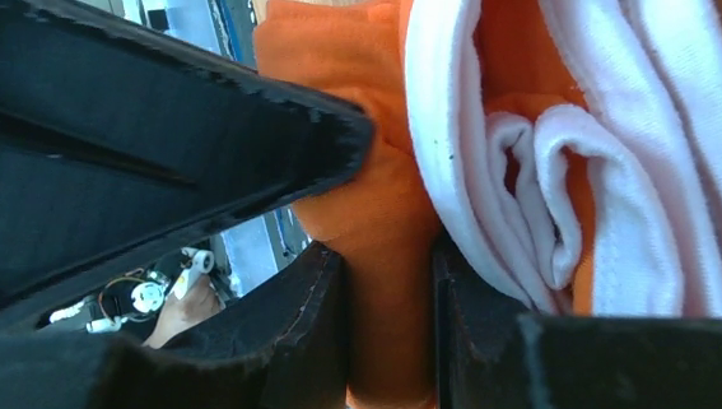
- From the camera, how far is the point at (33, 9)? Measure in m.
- Around 0.091 m.
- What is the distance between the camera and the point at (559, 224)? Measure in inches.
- Around 3.6 in.
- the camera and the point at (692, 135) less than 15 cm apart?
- Yes.
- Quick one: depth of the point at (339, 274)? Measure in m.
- Around 0.115 m.
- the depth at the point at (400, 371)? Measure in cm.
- Around 12.2 cm.
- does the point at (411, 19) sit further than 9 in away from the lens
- No.
